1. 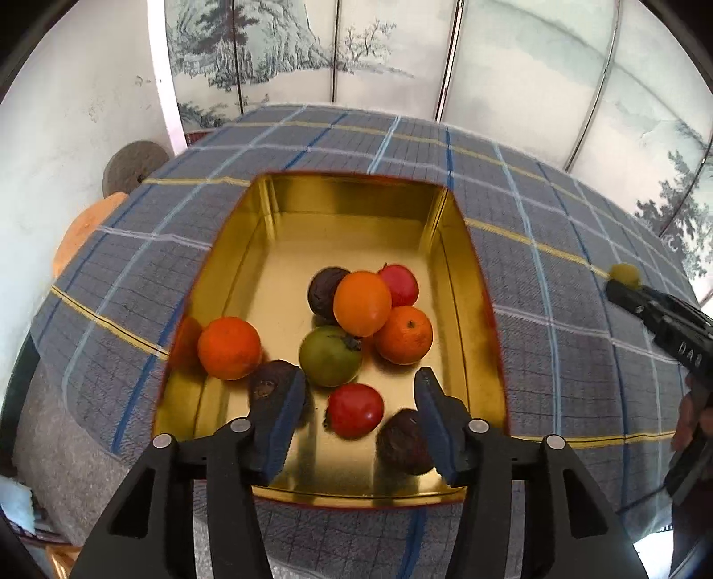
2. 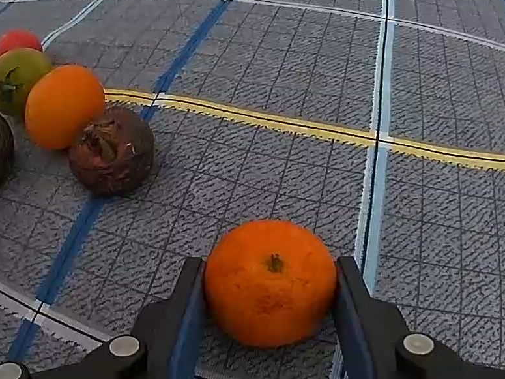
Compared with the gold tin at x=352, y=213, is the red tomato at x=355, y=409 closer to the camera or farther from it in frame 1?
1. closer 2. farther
1.
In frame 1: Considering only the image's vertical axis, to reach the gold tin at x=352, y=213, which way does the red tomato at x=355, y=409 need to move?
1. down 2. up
2.
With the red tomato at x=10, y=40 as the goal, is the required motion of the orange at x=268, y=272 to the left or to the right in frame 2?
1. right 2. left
2.
